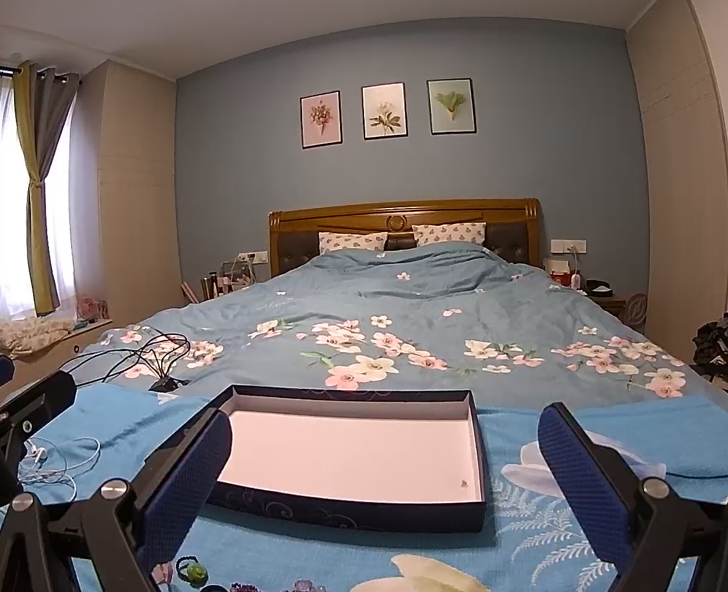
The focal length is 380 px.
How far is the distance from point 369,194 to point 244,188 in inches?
38.54

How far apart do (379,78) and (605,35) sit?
1.745 metres

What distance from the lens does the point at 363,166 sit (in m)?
2.438

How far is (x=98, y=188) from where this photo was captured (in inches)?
81.09

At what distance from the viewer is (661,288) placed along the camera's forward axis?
1905 mm

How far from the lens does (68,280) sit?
7.125 ft

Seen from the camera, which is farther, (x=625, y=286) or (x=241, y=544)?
(x=625, y=286)

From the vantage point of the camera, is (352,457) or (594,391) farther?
(594,391)

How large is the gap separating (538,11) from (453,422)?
277.8 centimetres

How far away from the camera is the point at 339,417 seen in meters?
0.427

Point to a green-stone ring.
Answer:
[192,569]

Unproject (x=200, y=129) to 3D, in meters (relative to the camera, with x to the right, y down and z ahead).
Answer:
(-1.361, -1.374, 2.679)

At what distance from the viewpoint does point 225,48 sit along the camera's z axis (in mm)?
2309

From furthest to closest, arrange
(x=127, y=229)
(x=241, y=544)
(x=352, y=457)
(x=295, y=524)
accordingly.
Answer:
(x=127, y=229) → (x=352, y=457) → (x=295, y=524) → (x=241, y=544)

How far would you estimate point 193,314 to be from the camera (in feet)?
4.445

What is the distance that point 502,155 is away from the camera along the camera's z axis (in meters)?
2.209

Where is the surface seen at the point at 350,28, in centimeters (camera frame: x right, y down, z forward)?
(-12.3, -196.4, 226.0)

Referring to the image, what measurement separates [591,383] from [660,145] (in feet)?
7.082
